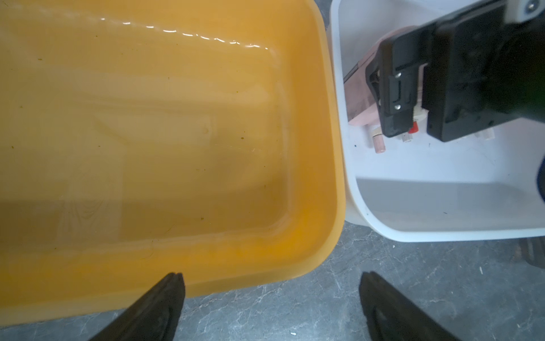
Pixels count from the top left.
1. Figure out the depth difference between the spot at column 184, row 125 and the closer spot at column 406, row 69
approximately 69 mm
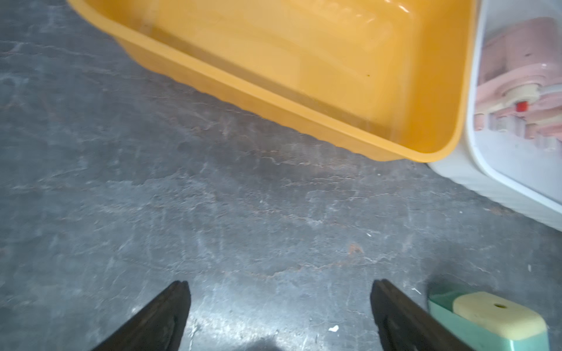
2. Figure out the depth difference between the spot at column 455, row 228 and the closer spot at column 129, row 87
approximately 73 mm
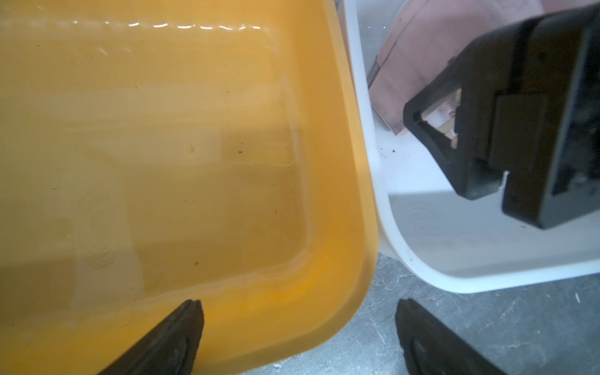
3. Figure out the depth difference between the spot at column 234, row 200 and the closer spot at column 318, row 34
approximately 26 mm
